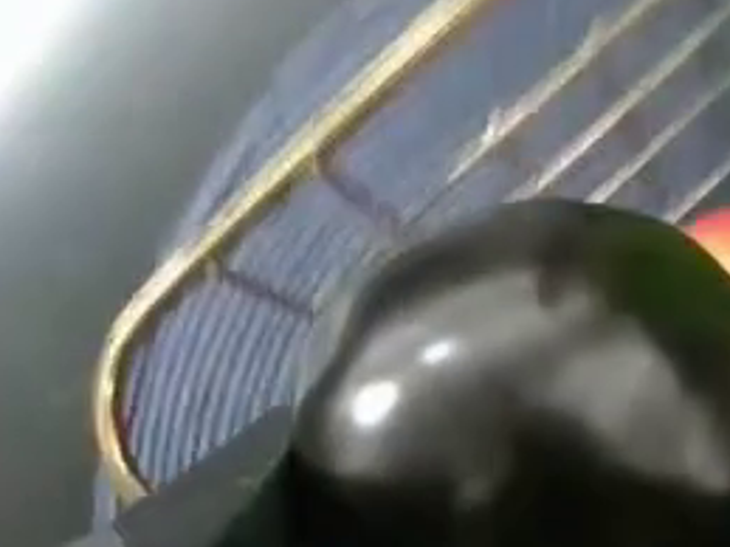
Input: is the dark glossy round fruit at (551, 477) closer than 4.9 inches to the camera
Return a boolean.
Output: true
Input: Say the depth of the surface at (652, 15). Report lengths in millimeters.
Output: 255 millimeters
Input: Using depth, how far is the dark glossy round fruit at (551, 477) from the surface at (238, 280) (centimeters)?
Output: 21.1 centimeters
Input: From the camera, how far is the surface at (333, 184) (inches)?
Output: 11.1 inches
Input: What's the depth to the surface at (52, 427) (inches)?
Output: 12.0 inches
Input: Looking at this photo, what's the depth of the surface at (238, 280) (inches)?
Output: 11.1 inches
